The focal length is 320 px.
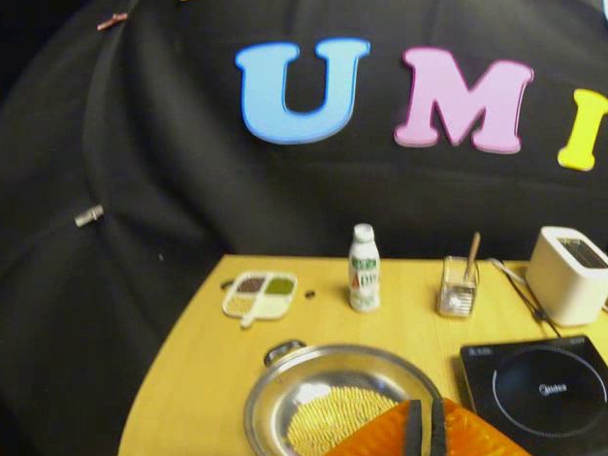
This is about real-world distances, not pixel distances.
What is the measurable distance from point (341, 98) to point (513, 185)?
0.53m

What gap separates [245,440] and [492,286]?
2.190 feet

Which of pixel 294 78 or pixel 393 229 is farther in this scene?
pixel 393 229

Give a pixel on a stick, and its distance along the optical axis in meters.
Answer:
(474,250), 0.590 meters

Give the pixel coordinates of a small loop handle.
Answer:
(283, 350)

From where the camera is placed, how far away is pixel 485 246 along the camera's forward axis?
2.549ft

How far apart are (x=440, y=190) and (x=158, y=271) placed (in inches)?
36.39

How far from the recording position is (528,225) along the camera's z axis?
71.5 cm

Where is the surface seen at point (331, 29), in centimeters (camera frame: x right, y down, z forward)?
(0.6, -56.9, 64.5)

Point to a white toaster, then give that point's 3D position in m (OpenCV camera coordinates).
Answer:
(571, 275), at (0.492, 0.094, 0.414)

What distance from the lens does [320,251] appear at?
0.90m

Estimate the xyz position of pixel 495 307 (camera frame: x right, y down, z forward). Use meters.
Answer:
(0.412, 0.199, 0.565)

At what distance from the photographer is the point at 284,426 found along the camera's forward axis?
0.37m

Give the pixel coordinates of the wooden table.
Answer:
(189,427)

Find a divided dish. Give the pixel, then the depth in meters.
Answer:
[259, 297], 0.698 meters

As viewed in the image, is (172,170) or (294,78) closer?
(294,78)

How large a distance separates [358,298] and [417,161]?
420 millimetres

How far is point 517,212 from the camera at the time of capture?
711 mm

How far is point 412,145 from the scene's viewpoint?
28.65 inches

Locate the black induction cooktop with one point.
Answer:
(554, 393)

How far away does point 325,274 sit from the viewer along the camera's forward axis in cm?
80.4

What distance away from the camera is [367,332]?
0.57 meters
